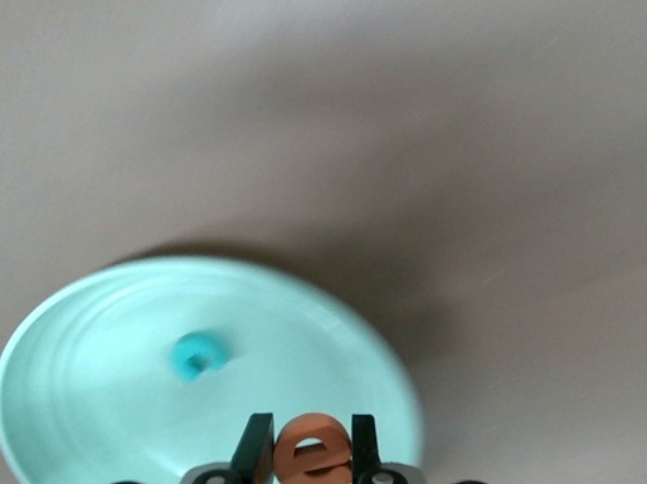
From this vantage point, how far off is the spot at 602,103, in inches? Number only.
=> 7.4
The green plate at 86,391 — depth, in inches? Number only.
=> 9.6
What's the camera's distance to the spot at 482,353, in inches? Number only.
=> 9.3
